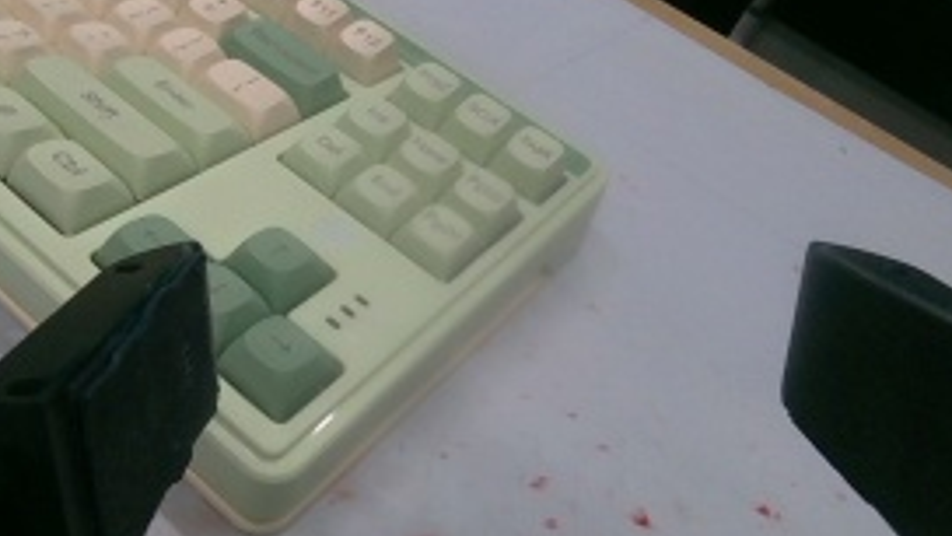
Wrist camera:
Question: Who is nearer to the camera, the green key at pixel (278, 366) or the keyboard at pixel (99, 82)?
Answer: the green key

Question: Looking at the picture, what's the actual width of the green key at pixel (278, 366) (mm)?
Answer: 18 millimeters

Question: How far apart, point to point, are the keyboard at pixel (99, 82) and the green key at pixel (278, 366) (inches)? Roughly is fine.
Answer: 4 inches

